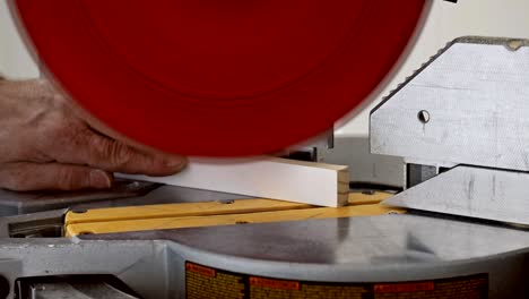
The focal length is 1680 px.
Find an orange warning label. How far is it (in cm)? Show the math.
Pixel: (405, 287)
Edges: (374, 288), (434, 284)
Span in the image = √((434 - 374)² + (288 - 284)²) = 60 px
True span ≈ 3.7 cm
Distance from the camera = focal length × true span / span in the image = 1680 × 3.7 / 60 = 103.6 cm
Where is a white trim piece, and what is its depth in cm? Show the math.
Pixel: (265, 180)
Edges: (120, 173), (348, 182)
Span in the image = √((348 - 120)² + (182 - 173)²) = 228 px
True span ≈ 16.5 cm
Distance from the camera = focal length × true span / span in the image = 1680 × 16.5 / 228 = 121.6 cm
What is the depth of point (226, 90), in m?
0.927
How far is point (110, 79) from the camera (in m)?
0.928
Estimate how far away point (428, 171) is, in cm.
114.7
